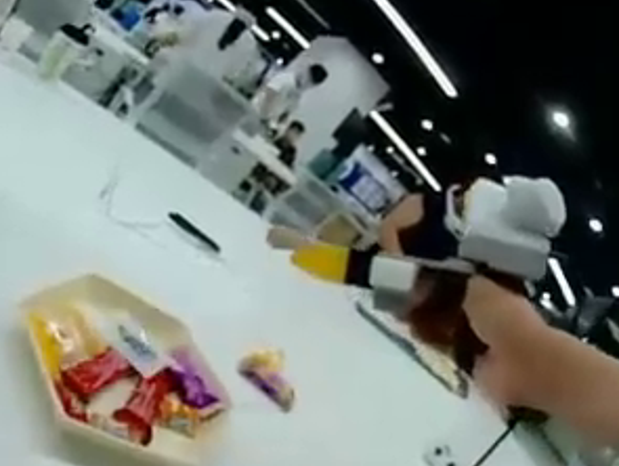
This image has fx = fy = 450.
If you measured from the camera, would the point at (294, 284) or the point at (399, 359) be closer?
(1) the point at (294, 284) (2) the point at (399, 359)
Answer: (1) the point at (294, 284)
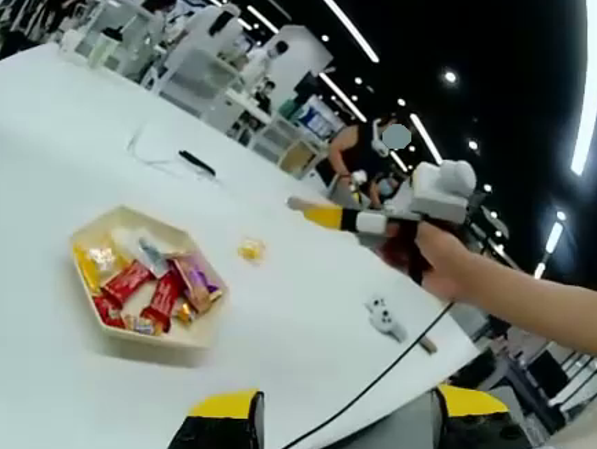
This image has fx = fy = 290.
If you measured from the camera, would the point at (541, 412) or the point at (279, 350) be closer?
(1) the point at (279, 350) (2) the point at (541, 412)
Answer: (1) the point at (279, 350)
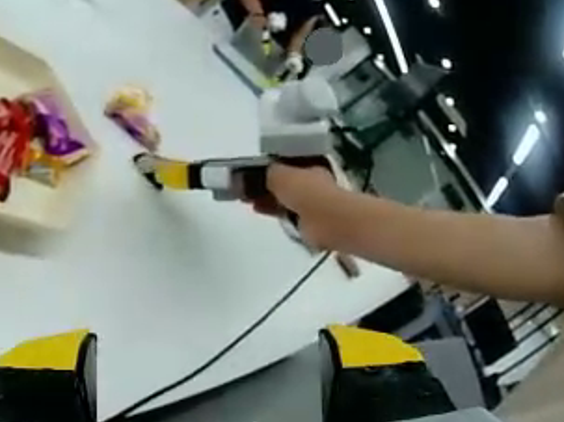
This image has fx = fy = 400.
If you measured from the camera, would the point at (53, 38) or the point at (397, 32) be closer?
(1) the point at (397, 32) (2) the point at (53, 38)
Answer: (2) the point at (53, 38)
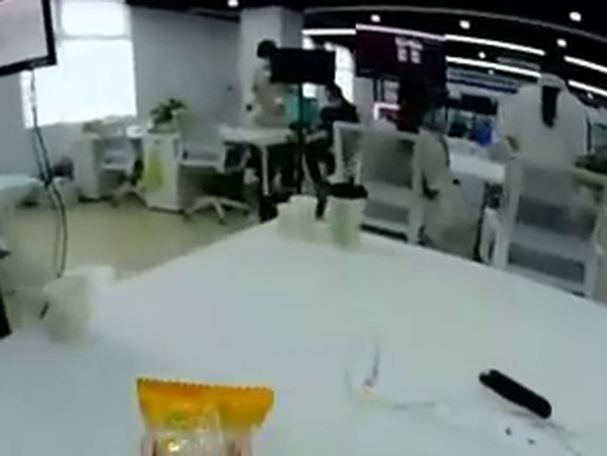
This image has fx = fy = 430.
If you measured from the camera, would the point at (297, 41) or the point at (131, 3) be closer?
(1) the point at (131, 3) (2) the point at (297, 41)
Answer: (1) the point at (131, 3)
